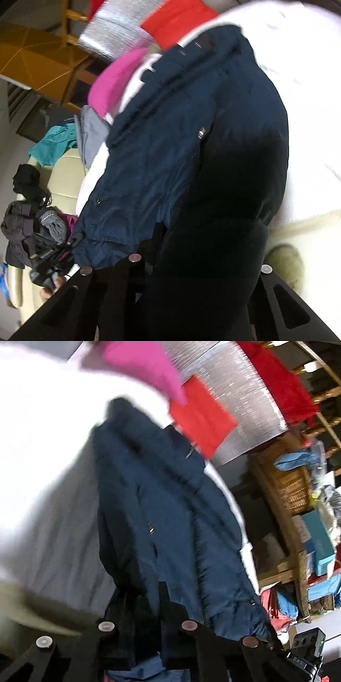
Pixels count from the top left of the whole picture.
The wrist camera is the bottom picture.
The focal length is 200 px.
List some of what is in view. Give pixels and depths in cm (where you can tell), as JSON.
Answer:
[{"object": "padded nylon jacket", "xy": [176, 521], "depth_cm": 31.4}, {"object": "soft folded garment", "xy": [137, 362]}, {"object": "flat folded cloth", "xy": [200, 415], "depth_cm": 98.6}]

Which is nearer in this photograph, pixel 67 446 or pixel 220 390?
pixel 67 446

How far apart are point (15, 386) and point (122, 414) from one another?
193 mm

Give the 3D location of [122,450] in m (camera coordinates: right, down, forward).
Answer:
(-0.067, -0.091, 0.277)

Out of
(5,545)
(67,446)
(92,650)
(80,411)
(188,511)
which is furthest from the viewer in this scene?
(188,511)

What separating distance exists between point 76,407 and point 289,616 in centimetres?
177.4

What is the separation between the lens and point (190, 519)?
1.177 feet

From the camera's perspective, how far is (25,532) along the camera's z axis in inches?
5.71

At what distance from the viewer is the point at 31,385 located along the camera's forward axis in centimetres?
20.3

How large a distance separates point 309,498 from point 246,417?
2.015ft

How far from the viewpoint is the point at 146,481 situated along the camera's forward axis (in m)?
0.29

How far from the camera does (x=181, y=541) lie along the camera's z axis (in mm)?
300

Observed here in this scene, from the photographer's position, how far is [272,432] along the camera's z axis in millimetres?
1133

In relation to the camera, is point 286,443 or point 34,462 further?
point 286,443

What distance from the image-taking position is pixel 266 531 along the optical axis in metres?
1.23

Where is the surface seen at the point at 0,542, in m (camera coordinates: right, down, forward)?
(-0.148, 0.023, 0.127)

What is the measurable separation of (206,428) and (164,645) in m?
1.10

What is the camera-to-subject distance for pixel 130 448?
297 mm
